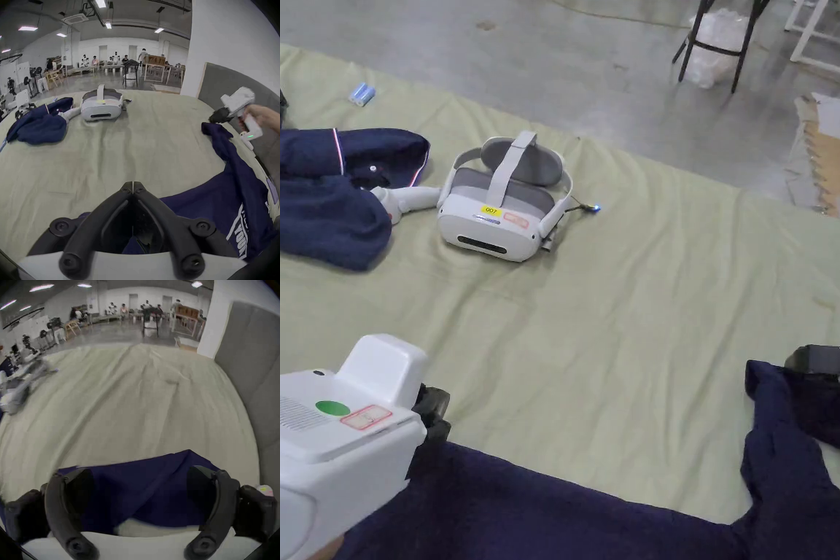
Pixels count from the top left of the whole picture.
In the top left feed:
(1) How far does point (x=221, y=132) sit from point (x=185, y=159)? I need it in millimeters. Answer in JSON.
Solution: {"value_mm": 239}
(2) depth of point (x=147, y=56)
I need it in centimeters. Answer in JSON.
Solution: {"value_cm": 312.3}
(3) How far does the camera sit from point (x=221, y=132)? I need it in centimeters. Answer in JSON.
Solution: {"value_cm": 35.6}
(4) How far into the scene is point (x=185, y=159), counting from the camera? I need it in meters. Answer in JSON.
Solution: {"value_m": 0.288}
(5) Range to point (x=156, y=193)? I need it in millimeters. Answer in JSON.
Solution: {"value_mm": 208}
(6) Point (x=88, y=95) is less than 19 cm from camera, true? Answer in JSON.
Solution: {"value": false}
